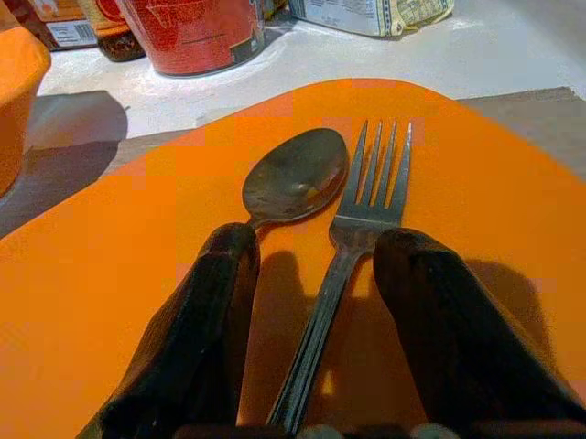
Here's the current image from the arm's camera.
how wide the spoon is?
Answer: 4.6 cm
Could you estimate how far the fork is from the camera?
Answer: 13.6 cm
